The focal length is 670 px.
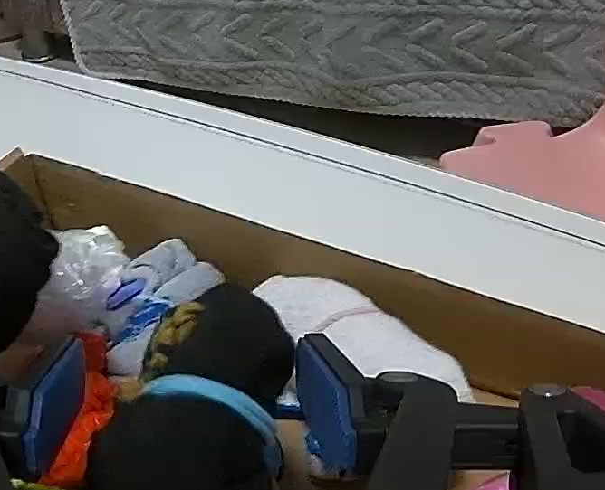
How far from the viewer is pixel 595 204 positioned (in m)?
0.664

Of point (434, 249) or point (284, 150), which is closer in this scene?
point (434, 249)

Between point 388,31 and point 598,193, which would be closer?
point 598,193

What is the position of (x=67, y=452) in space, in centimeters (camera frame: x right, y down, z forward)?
(-6.4, 6.0, 17.6)

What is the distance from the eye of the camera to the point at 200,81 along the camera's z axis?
3.706 ft

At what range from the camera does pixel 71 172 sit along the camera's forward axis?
26.2 centimetres

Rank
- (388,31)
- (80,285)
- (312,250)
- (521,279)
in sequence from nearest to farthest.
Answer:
(80,285) < (312,250) < (521,279) < (388,31)

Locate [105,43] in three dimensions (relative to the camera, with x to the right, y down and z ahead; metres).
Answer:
(-0.357, -0.370, 1.164)

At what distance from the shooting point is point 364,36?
3.102 ft

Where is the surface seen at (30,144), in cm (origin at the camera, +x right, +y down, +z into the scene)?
(-15.2, -5.6, 35.5)

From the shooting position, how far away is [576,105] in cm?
87.8

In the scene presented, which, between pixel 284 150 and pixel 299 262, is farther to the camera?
pixel 284 150

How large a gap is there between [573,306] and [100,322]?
19.4 cm

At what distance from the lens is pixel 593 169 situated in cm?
69.6

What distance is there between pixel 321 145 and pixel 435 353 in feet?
0.617

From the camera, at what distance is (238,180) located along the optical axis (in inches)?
13.10

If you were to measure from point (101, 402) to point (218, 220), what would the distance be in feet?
0.270

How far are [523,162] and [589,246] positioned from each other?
17.21 inches

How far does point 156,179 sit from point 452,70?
69.3 cm

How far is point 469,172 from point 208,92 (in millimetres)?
631

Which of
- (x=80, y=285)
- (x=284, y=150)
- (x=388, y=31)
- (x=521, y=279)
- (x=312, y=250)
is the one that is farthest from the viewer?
(x=388, y=31)

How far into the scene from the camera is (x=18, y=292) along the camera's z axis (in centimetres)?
16.7

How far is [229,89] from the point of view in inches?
43.97
